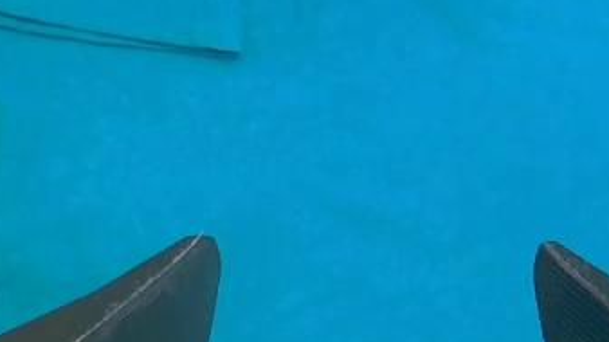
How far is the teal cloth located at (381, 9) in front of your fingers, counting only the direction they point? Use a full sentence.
Only counting the approach direction, the teal cloth is forward of the fingertip plane by 21.4 cm.
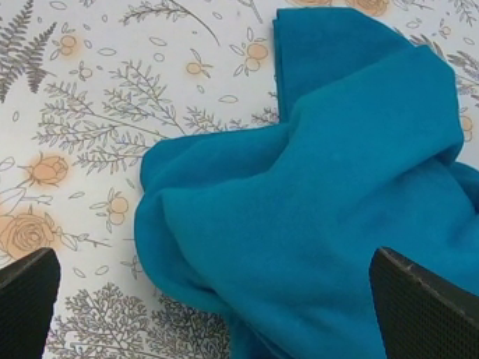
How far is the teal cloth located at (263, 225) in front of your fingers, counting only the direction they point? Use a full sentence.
Only counting the approach direction, the teal cloth is forward of the fingertip plane by 4.5 cm.
